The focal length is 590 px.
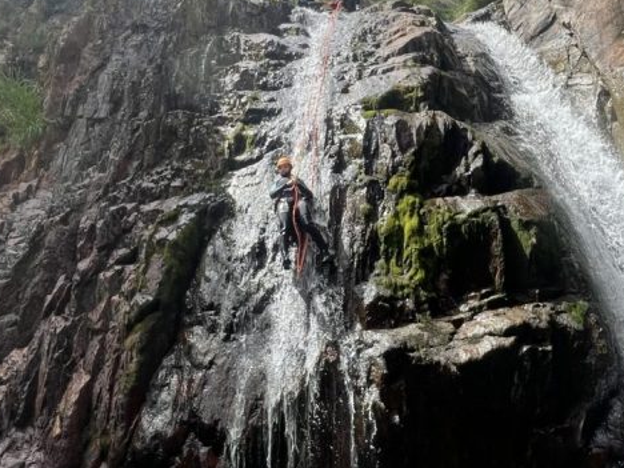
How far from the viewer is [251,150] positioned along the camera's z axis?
11710 millimetres

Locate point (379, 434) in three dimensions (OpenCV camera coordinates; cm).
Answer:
(86, 255, 763)

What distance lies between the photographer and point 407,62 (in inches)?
474

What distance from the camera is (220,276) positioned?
32.2 ft

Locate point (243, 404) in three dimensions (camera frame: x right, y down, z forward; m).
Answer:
(-0.96, 2.38, 8.43)

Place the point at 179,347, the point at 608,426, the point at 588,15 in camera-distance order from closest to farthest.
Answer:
the point at 608,426 → the point at 179,347 → the point at 588,15

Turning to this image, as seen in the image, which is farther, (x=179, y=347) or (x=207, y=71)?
(x=207, y=71)

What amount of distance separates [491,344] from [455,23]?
15.2 metres

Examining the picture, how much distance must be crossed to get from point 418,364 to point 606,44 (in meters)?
8.73

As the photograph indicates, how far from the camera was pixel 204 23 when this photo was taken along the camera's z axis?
14575mm

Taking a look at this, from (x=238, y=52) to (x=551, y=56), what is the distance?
7.47 meters

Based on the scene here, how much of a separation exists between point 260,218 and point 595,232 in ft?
19.0

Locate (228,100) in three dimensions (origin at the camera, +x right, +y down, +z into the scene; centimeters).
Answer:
(-181, -290, 1286)

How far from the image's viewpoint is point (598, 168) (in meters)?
11.1

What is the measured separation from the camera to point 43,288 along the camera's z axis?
10507 millimetres

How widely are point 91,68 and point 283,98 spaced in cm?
471

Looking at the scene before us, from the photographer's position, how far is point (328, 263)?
30.2 feet

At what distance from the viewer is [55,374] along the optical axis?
9405mm

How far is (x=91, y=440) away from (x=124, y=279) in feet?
8.38

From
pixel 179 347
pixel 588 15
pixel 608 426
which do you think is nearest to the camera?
pixel 608 426

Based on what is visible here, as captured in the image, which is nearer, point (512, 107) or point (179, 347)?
point (179, 347)

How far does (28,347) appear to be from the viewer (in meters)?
9.89

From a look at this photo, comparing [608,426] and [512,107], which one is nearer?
[608,426]
